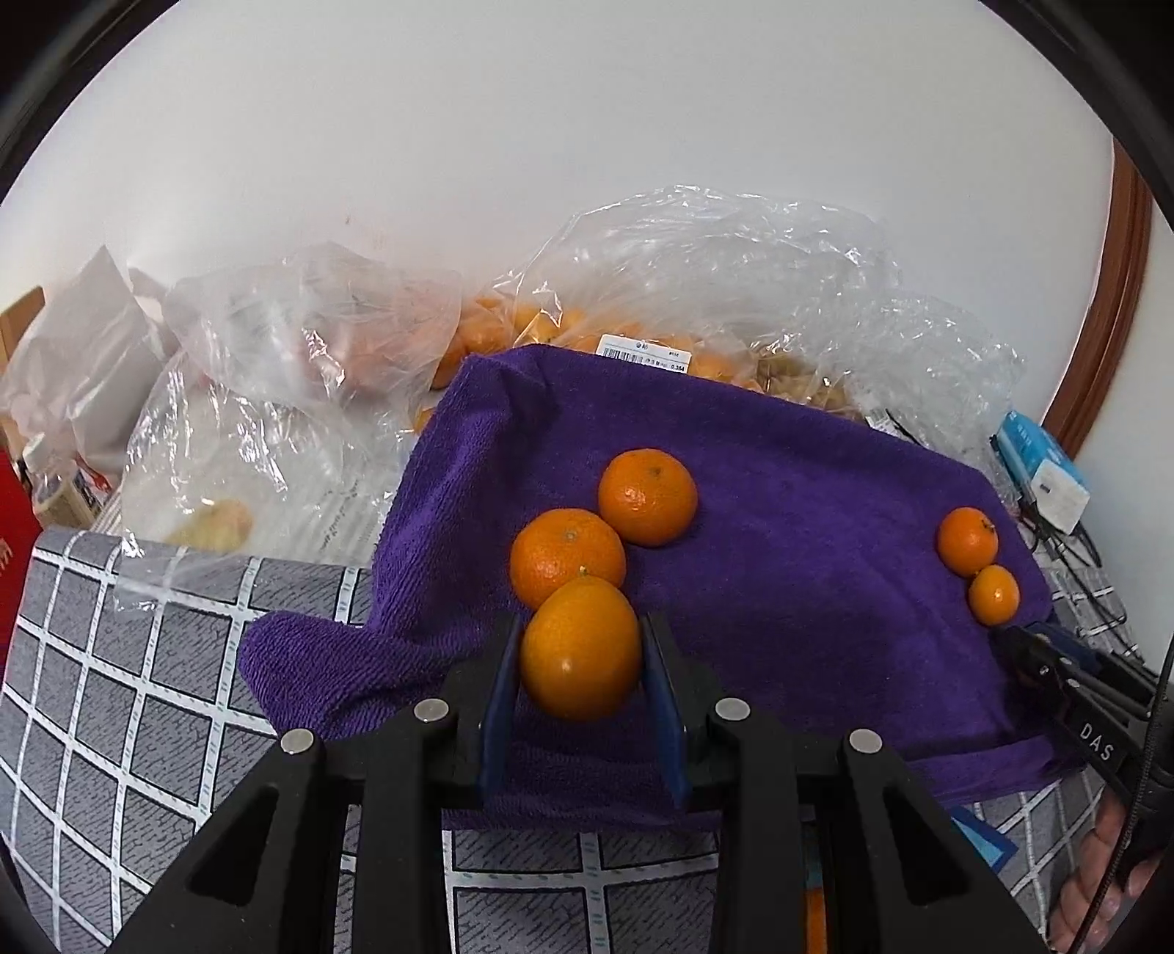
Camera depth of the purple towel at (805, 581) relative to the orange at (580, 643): farther.
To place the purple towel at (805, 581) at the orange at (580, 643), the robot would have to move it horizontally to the left in the image.
